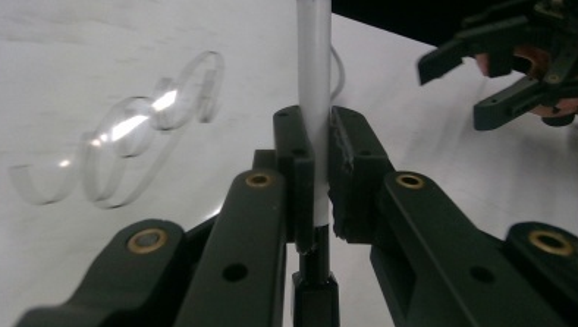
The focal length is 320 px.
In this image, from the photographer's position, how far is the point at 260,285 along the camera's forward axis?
0.052m

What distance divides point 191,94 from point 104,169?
0.235 ft

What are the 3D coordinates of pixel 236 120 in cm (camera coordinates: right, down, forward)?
(-3.7, -3.0, 22.7)

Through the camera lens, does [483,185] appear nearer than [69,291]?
No

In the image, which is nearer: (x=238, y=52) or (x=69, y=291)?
(x=69, y=291)

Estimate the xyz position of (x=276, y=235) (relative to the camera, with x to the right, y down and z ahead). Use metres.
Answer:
(-0.002, 0.014, 0.063)

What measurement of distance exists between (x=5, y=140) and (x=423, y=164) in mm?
292

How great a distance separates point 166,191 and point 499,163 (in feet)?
0.973

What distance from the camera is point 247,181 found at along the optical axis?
0.081 m

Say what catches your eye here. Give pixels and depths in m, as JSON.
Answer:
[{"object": "scribble", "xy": [119, 126], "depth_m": 0.179}, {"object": "white marker", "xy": [313, 76], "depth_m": 0.104}]

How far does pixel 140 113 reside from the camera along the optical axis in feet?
0.614

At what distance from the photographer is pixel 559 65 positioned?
20.6 centimetres

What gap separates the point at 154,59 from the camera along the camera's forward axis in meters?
0.200

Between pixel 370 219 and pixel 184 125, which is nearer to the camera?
pixel 370 219

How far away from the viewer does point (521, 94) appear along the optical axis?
208 millimetres

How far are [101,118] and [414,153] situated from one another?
0.837ft

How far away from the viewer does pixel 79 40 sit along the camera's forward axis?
177 millimetres

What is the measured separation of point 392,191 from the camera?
0.075m
